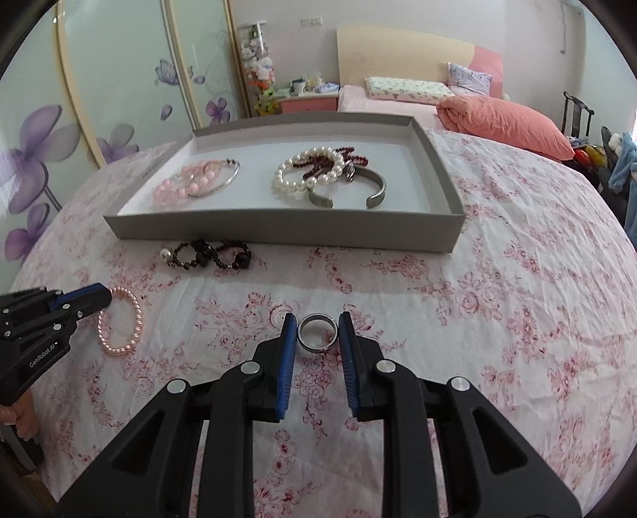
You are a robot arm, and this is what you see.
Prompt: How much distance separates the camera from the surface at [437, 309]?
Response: 13.0cm.

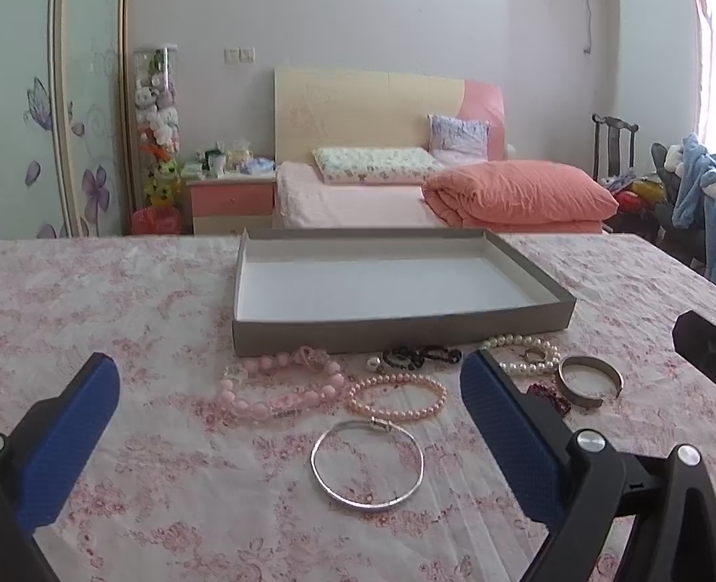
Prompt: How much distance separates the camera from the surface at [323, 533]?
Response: 19.2cm.

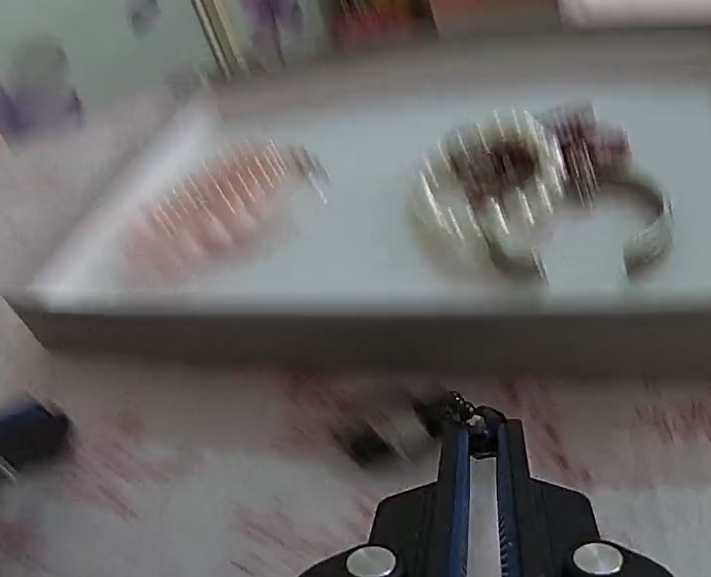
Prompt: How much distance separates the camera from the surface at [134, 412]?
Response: 22.2cm.

